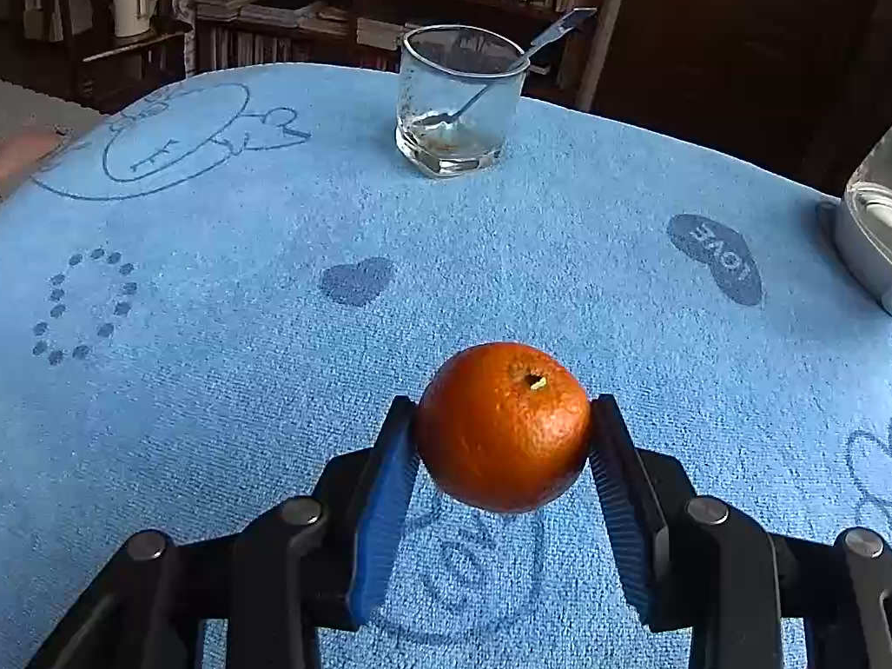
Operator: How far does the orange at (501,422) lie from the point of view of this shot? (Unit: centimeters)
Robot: 10.2 cm.
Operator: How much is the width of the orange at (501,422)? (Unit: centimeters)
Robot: 3.7 cm.
